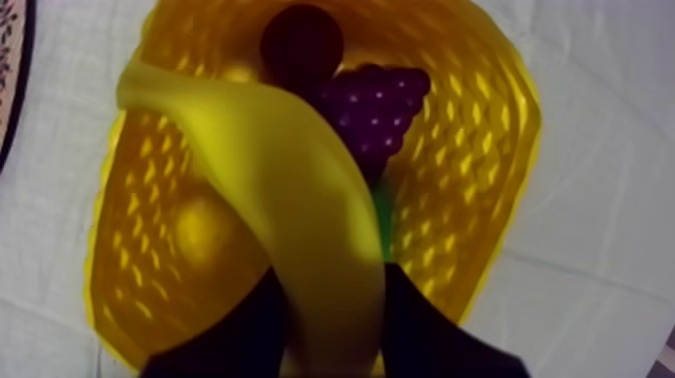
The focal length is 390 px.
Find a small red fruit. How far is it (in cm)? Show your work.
Position in the image: (300, 40)
Opposite edges: (261, 56), (342, 33)
Apparent size = sqrt((342 - 261)**2 + (56 - 33)**2) = 84 px
Actual size ~ 4.3 cm
Distance from the camera = focal length * actual size / apparent size = 390 * 4.3 / 84 = 20.0 cm
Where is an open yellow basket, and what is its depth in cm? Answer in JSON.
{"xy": [482, 151], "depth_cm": 20.0}
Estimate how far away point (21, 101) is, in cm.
19.2
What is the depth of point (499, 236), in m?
0.174
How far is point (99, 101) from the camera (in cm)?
20.9
